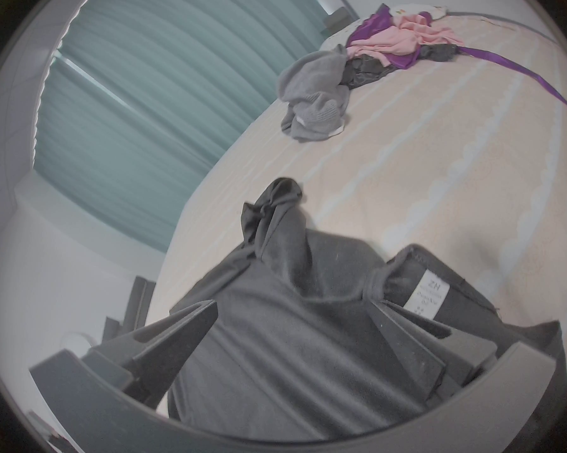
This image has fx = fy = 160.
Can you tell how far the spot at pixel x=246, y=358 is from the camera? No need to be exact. I'd say 16 cm.
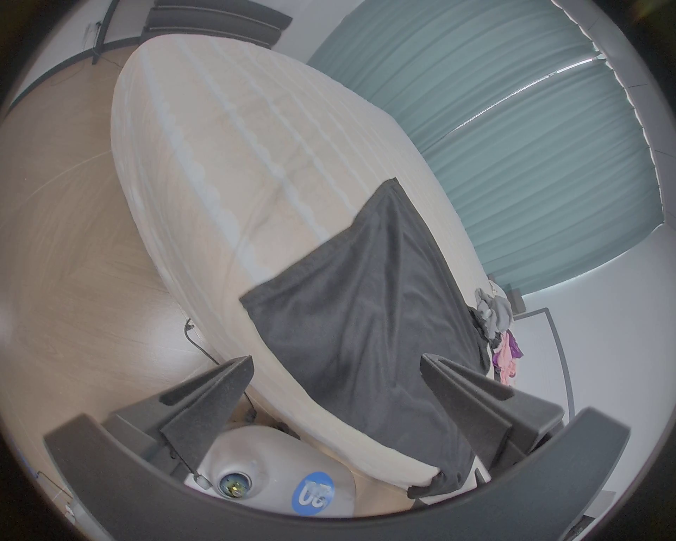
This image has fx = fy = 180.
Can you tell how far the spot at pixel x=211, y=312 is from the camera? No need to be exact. I'd say 15 cm.
